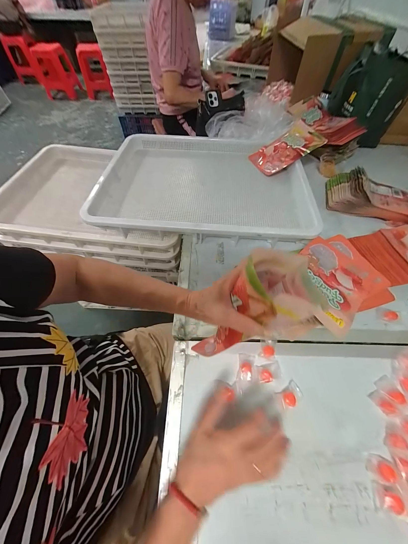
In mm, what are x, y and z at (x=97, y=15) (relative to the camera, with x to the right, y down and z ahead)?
(-643, -1551, 1183)

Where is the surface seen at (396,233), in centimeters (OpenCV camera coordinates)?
(53.9, -10.8, 54.6)

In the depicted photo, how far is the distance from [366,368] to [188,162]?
0.827 metres

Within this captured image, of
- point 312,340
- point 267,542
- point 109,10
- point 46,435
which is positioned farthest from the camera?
point 109,10

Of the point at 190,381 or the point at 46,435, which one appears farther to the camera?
the point at 190,381

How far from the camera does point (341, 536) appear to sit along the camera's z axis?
271 millimetres

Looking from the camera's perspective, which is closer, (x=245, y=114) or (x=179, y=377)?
(x=179, y=377)

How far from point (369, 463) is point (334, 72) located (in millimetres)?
1440

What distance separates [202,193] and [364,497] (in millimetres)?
778

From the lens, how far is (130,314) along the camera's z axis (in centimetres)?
119.0

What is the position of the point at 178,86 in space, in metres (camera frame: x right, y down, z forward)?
(-0.128, -0.938, 0.988)

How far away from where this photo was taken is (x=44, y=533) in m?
0.164

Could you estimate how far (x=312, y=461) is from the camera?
1.004 feet

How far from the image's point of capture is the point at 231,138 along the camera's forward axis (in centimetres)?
77.5

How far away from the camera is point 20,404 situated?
168mm

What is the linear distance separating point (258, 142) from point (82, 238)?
73.1 centimetres

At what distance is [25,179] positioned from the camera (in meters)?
0.754

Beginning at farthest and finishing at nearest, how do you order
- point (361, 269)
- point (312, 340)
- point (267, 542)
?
point (361, 269) > point (312, 340) > point (267, 542)

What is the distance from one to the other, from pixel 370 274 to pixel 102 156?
1.071m

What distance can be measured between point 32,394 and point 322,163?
1.000 metres

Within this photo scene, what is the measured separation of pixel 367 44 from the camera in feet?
2.635

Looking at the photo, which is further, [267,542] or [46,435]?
[267,542]

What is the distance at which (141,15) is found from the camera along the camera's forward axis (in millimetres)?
1083
